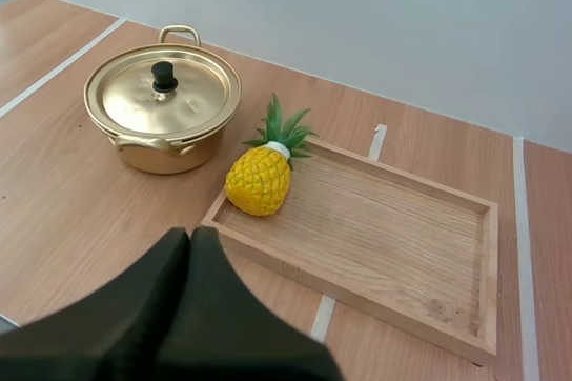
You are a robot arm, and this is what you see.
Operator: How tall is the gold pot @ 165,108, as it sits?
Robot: 100 mm
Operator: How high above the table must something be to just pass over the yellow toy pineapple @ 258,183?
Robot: 66 mm
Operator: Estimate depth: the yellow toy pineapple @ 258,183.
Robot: 372 mm
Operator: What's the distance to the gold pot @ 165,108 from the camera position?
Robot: 423 mm
